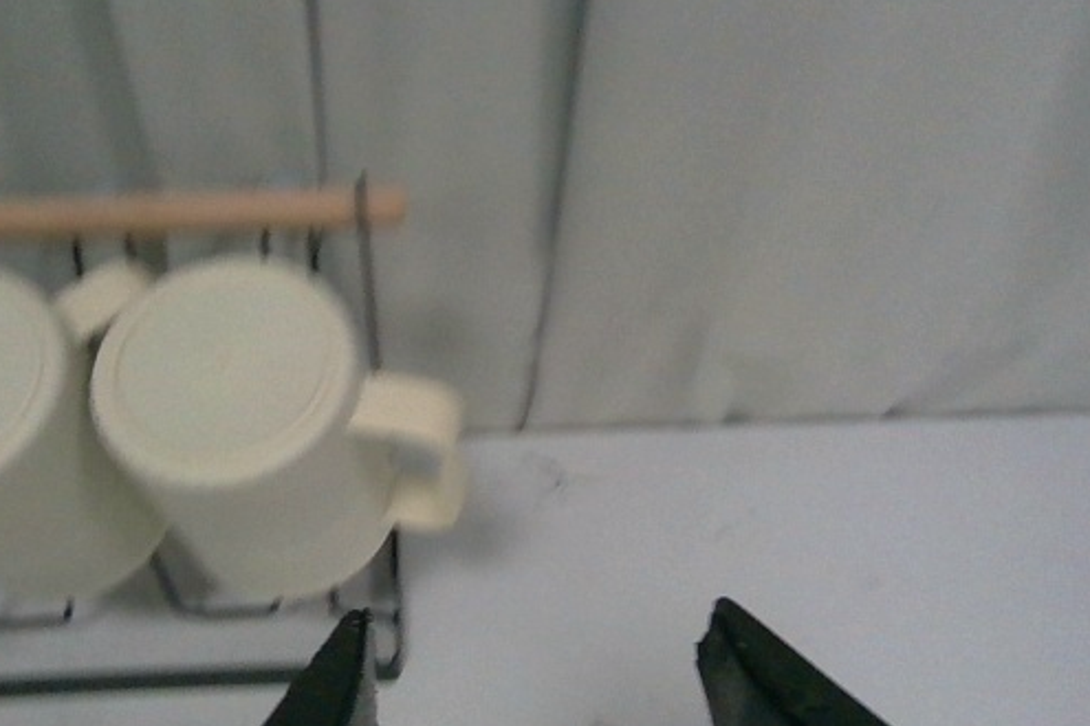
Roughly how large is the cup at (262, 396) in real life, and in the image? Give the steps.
True size ≈ 11.1 cm
Endpoints: (166, 275), (380, 544)
Size in the image = √((380 - 166)² + (544 - 275)²) = 344 px
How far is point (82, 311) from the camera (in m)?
0.286
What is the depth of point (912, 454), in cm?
47.5
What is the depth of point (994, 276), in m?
0.387
